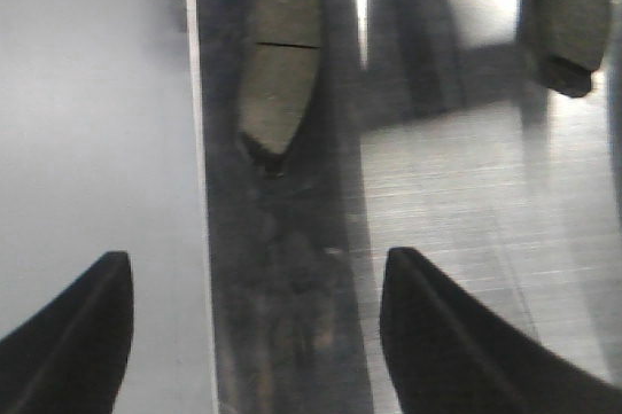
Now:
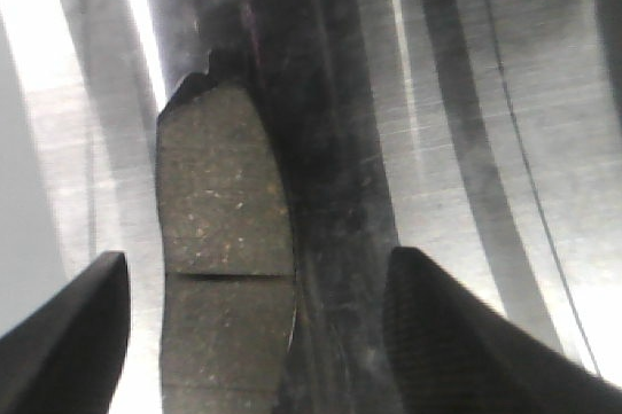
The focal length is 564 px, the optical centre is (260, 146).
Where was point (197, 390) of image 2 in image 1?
[264, 100]
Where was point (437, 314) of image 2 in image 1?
on the gripper
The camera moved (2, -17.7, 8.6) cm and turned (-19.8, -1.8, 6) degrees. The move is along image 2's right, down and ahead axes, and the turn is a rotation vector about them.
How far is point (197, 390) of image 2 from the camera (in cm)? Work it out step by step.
In image 1: (264, 100)
Lens distortion: small
With the camera's turn undone = (264, 100) rotated by (19.8, 1.8, -6) degrees = (267, -111)
Shift in y = -111 - 390 = -501 px
Pixels from centre = -111 - 146 = -257 px
Depth = (focal length * move down - pixels from centre * move ahead) / shift = (564 * (-17.7) - (-257) * 8.6) / (-501) = (-9982.8 - (-2210.2)) / (-501) = -7772.6 / (-501) = 15.5 cm
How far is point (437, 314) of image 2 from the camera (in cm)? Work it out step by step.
In image 1: it moves with the camera, so can't triangulate
Depth by eye ≈ 9.3 cm
